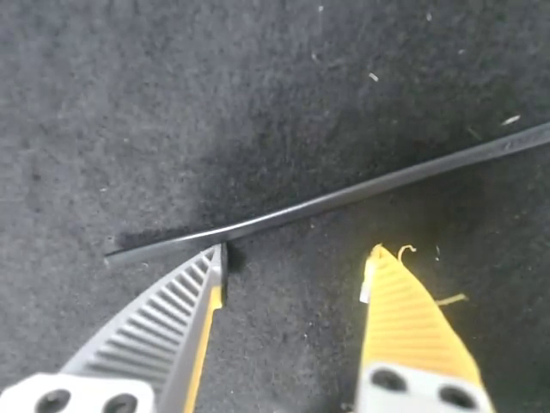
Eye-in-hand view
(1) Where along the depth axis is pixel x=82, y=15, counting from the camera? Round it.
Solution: It's 0.12 metres away.
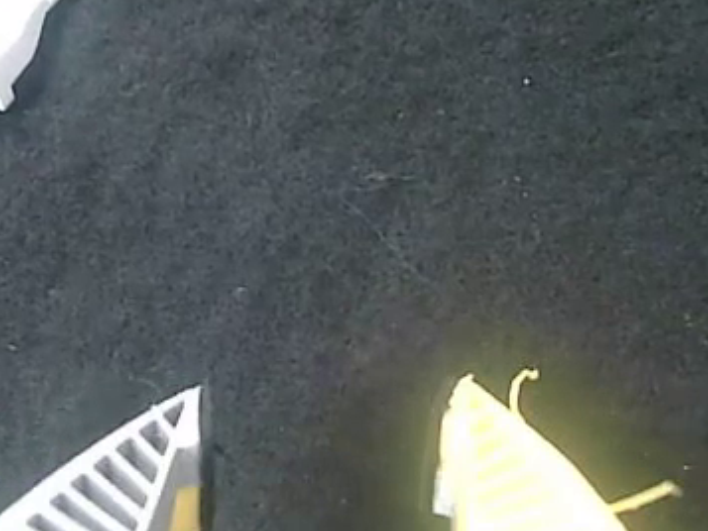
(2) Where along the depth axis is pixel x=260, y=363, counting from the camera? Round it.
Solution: It's 0.16 metres away.
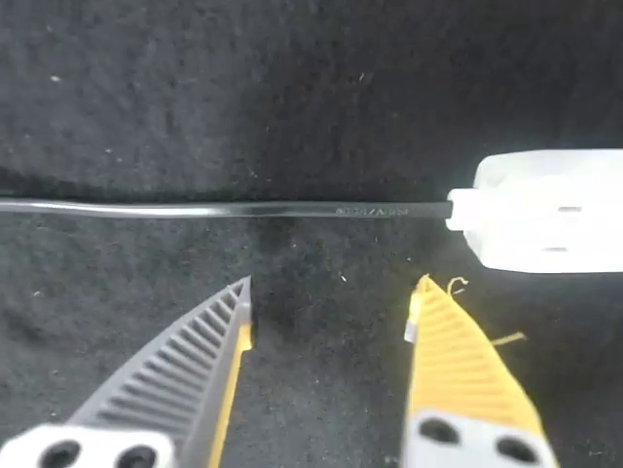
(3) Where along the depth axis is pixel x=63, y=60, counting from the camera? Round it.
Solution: It's 0.11 metres away.
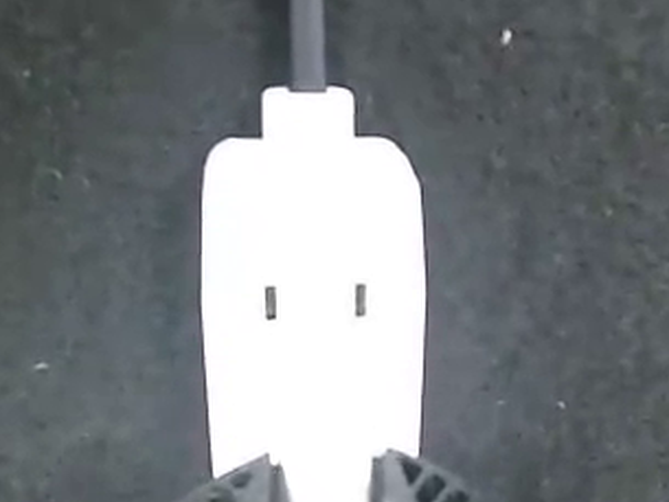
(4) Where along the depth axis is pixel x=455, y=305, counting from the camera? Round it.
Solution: It's 0.15 metres away.
